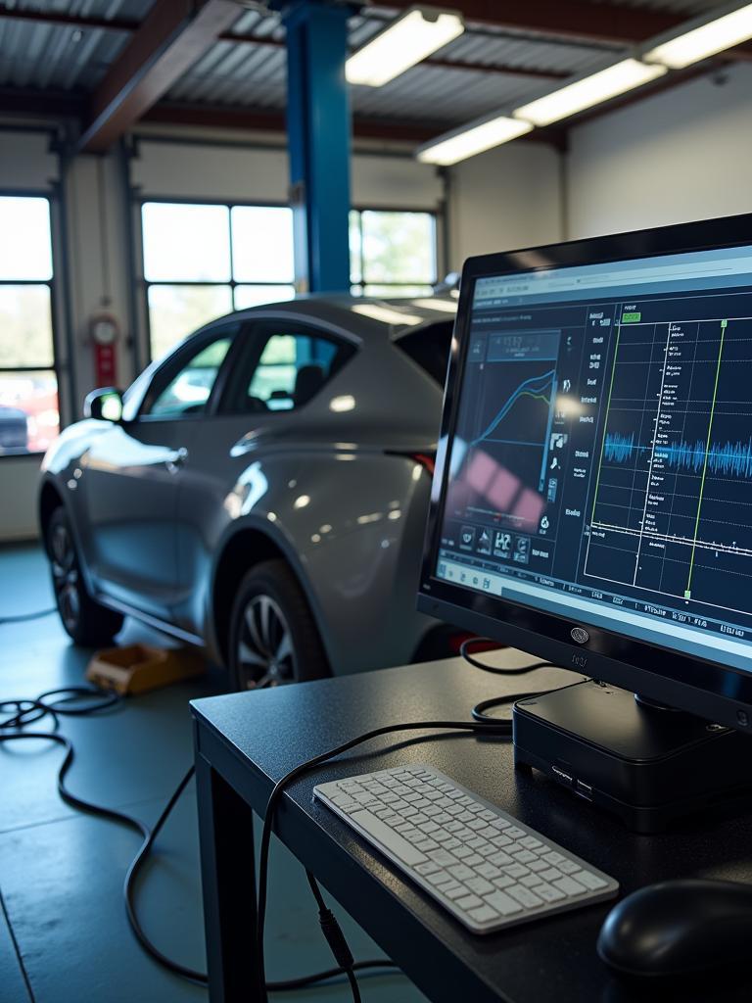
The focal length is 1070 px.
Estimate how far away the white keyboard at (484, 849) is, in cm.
94.7
